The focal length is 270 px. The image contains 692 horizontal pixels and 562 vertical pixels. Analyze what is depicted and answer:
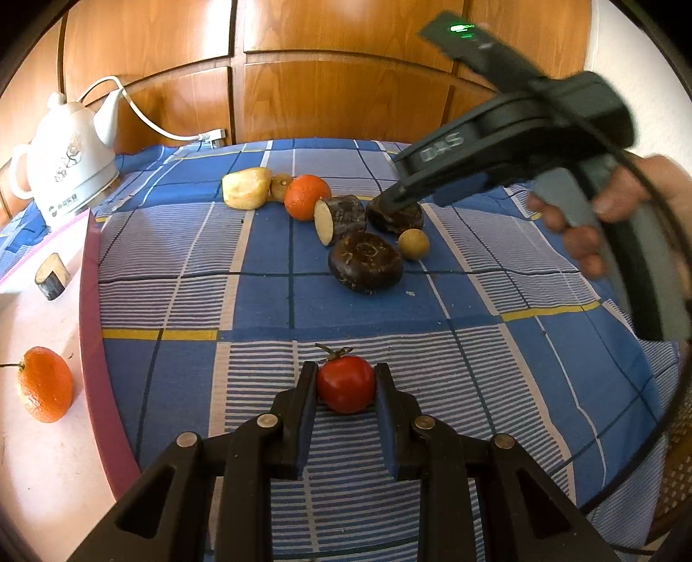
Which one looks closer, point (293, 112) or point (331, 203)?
point (331, 203)

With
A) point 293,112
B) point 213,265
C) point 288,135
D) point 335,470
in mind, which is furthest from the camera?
point 288,135

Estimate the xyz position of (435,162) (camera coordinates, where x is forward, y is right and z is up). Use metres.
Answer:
(0.108, 0.043, 0.066)

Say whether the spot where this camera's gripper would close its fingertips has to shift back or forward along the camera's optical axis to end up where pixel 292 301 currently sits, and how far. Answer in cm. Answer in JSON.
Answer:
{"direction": "forward", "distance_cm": 2.3}

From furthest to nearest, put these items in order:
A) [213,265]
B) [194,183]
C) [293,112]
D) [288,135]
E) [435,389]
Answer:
[288,135]
[293,112]
[194,183]
[213,265]
[435,389]

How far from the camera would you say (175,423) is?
0.309ft

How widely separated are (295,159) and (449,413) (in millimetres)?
329

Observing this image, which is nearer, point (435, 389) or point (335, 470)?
point (335, 470)

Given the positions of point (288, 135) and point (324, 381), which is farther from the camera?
point (288, 135)

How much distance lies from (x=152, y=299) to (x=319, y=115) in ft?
1.317

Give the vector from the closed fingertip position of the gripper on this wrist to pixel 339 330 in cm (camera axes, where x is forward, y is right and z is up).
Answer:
(1.3, -0.2, 1.9)

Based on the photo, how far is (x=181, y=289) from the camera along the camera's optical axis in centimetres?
14.7

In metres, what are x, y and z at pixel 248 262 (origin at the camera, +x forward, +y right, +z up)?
(0.172, -0.065, 0.026)

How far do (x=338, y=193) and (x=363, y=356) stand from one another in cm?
18.2

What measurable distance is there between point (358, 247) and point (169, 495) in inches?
5.94

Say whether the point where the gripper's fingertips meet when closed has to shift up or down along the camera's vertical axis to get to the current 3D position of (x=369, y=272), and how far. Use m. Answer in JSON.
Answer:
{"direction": "up", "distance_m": 0.051}

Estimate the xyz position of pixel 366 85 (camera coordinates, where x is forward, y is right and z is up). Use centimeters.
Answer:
(33.9, 3.9, 36.6)

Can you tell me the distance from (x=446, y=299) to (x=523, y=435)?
0.332 ft

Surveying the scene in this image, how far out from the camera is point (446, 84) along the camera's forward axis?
34.0 centimetres

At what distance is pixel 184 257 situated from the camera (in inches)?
6.60

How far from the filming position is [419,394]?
12.1 cm

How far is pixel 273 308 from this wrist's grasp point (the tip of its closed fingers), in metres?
0.053

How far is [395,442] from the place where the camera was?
0.069 m

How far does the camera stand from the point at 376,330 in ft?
0.479

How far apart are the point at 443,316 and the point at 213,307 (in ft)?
0.458

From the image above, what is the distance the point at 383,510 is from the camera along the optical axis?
0.268ft

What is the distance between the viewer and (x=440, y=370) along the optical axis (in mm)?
132
